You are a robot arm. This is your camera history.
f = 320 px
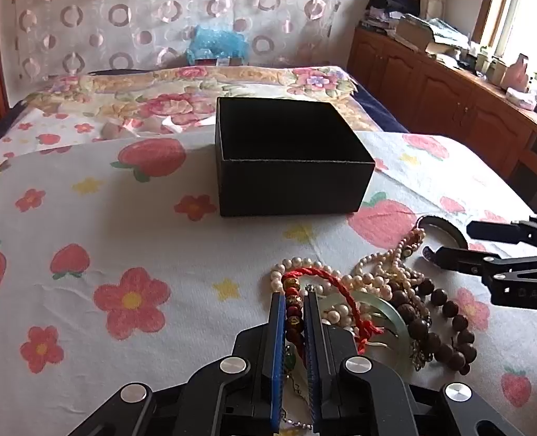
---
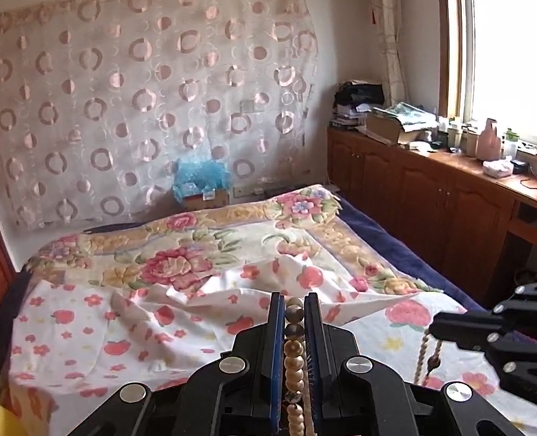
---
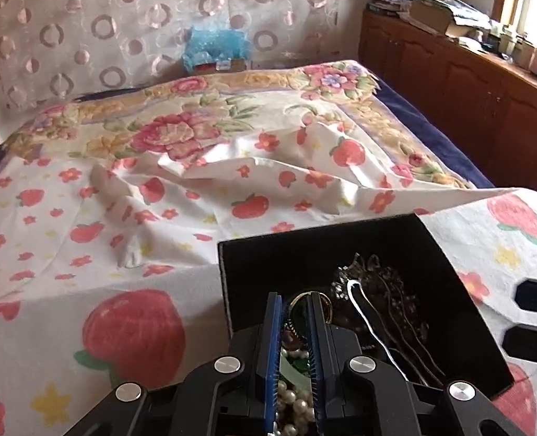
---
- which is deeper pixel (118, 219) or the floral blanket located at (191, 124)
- the floral blanket located at (191, 124)
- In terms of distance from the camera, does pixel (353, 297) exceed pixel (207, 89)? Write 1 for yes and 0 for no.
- 0
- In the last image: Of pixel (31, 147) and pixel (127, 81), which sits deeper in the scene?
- pixel (127, 81)
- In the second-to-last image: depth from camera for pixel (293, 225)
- about 139.5 cm
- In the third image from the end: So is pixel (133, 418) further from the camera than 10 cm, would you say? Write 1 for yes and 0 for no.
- 0
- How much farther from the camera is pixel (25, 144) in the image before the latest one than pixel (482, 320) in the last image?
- 143.2 cm
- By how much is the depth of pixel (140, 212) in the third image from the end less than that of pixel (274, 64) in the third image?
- 158.0 cm
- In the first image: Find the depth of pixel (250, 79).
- about 127.1 cm
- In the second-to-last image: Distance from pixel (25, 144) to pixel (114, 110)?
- about 64.5 cm
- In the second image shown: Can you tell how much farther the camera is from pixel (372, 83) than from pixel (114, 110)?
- about 32.2 cm
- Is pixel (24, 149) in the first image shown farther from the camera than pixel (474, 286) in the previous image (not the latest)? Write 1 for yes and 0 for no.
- 0
